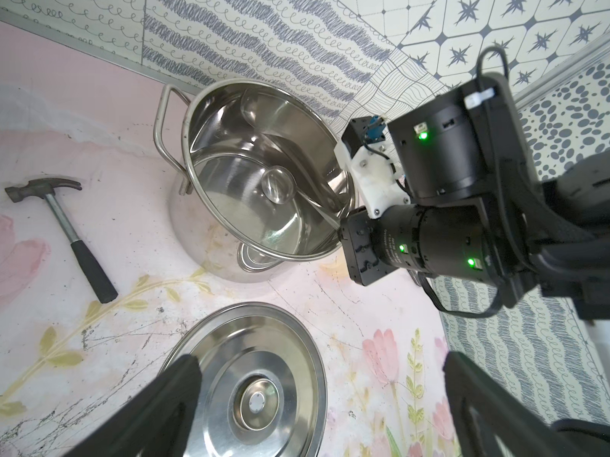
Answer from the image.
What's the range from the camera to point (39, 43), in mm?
~409 millimeters
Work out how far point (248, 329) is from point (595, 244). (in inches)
~15.8 inches
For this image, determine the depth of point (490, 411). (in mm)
~70 millimeters
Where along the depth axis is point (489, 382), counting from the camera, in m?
~0.074 meters
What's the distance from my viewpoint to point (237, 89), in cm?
~37.1 centimeters
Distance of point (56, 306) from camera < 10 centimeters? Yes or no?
No
